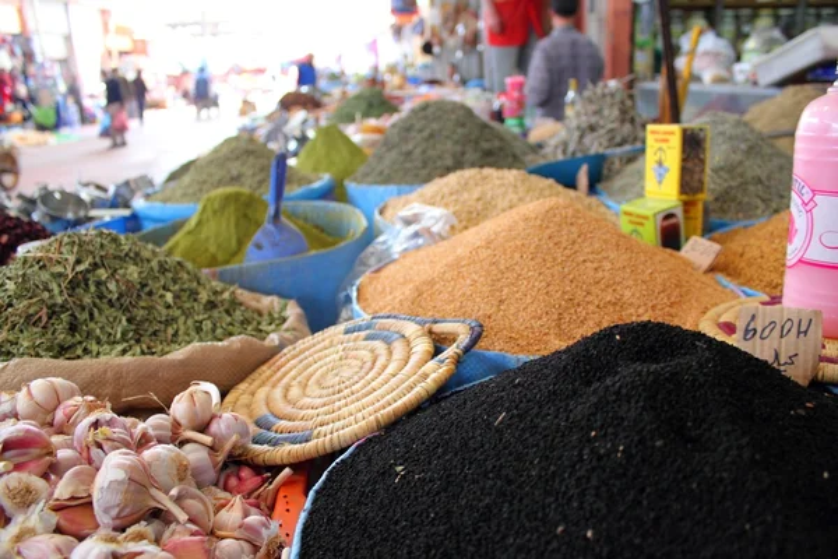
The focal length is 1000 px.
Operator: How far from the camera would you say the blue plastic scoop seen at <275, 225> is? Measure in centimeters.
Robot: 175.5
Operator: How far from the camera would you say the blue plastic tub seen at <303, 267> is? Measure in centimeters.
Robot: 170.4
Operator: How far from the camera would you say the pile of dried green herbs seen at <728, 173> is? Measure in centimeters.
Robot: 196.9
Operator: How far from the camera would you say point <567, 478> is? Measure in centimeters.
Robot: 102.2
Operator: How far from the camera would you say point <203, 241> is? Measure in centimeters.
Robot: 179.5
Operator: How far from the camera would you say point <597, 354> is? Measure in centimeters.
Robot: 113.0
